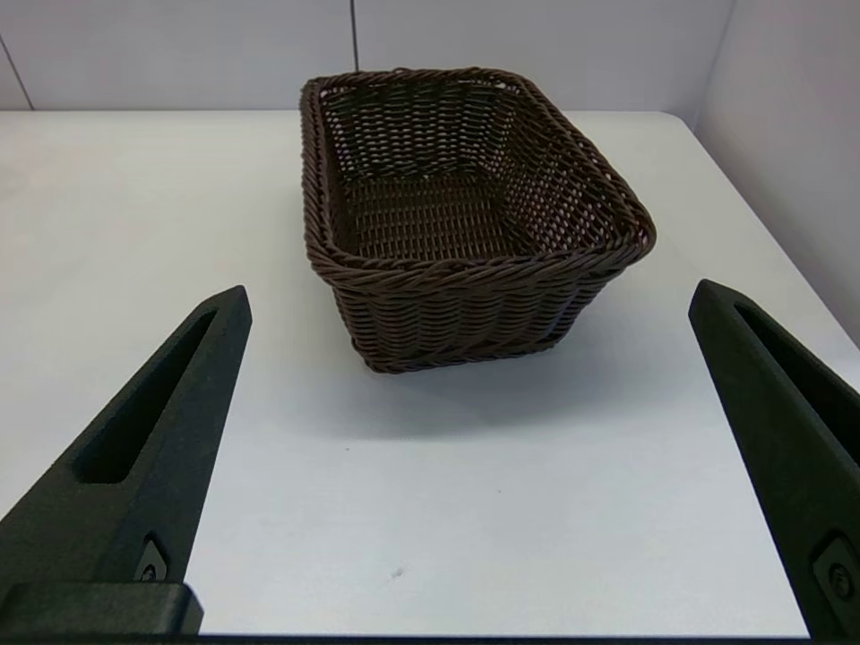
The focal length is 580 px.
Width-wise, the dark basket comes in at 19 centimeters.
The range from the camera to the dark basket is 51 centimeters.
